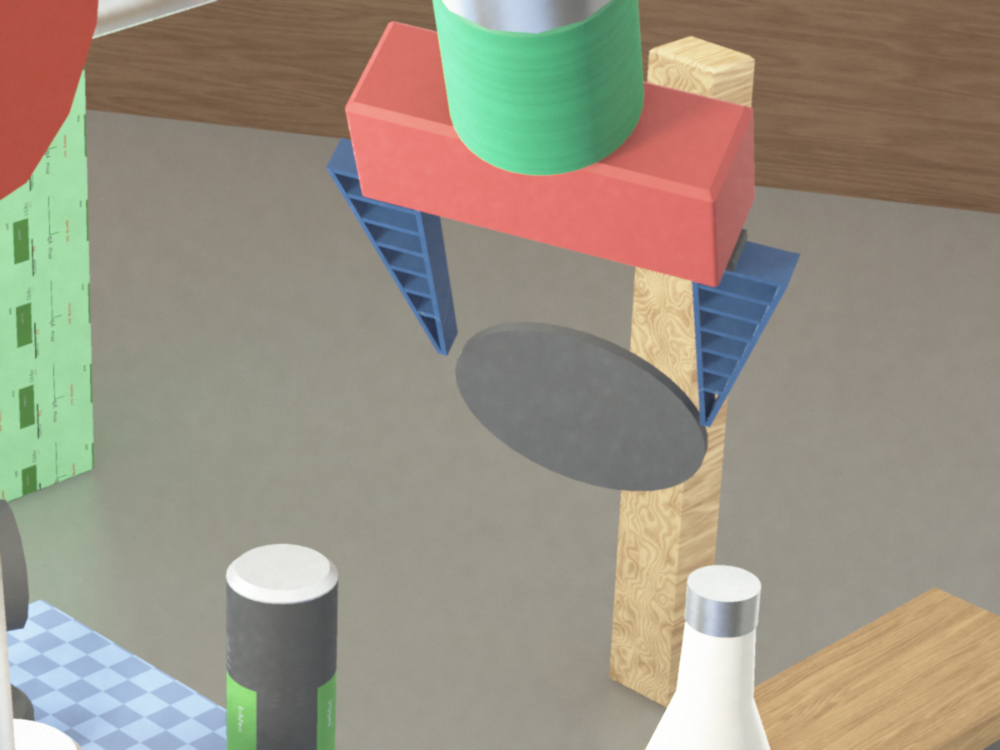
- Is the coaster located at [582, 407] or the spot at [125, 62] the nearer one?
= coaster located at [582, 407]
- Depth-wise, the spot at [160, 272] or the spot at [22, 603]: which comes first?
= spot at [22, 603]
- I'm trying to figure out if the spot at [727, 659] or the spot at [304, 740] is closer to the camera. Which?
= spot at [727, 659]
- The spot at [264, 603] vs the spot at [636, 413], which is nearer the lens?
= spot at [636, 413]
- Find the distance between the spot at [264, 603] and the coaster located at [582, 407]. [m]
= 0.30
